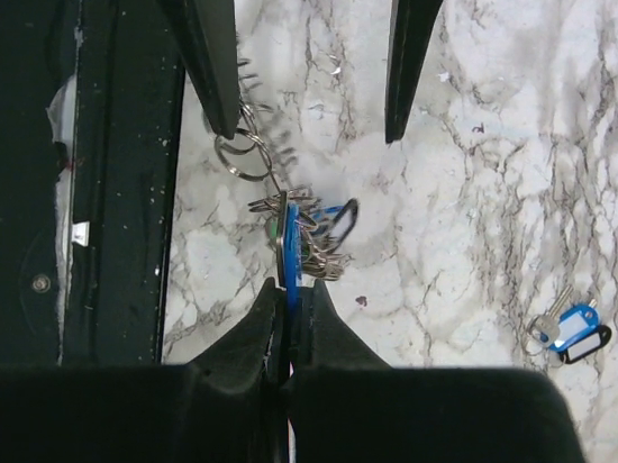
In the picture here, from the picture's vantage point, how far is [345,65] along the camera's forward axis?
0.299 m

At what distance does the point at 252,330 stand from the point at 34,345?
275 mm

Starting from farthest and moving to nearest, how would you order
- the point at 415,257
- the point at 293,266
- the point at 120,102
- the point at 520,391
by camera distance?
the point at 415,257 > the point at 120,102 > the point at 293,266 > the point at 520,391

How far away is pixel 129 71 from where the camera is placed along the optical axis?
0.935 ft

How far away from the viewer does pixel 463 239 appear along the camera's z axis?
0.328 metres

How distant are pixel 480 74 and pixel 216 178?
0.201 m

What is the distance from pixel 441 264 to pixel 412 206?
50 mm

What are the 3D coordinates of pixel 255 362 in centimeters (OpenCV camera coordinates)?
(-0.9, 2.3, 7.9)

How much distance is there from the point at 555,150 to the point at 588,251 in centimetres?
8.7

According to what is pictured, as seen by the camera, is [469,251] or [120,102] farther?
[469,251]

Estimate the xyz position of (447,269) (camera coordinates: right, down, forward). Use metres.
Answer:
(0.105, 0.028, 0.330)

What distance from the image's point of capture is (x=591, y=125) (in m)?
0.326

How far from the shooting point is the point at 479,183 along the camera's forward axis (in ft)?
1.060

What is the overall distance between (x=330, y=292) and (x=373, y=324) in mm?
42

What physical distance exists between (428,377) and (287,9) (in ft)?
0.993

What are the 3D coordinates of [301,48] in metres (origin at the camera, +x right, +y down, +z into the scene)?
(-0.005, -0.123, 0.295)

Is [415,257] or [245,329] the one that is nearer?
[245,329]

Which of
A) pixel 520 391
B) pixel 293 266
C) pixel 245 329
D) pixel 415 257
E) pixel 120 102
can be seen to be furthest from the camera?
pixel 415 257

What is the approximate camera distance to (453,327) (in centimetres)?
33.8

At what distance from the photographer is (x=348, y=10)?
0.294m

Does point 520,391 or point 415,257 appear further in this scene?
point 415,257

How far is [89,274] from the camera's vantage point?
11.87 inches

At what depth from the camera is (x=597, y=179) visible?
13.12 inches
